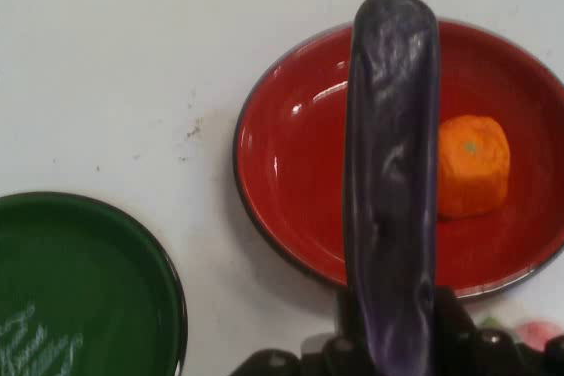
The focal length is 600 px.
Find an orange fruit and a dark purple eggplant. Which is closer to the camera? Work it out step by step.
Orange fruit: pixel (472, 166), depth ≈ 38.5 cm
Dark purple eggplant: pixel (392, 191), depth ≈ 18.2 cm
Compare the depths: 18.2 < 38.5
Closer: dark purple eggplant
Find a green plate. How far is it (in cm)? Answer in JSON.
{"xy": [74, 311], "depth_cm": 40.3}
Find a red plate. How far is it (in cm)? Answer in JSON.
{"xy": [294, 151], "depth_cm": 45.3}
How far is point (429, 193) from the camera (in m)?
0.185
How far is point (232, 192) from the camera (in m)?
0.445
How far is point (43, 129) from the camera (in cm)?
48.5
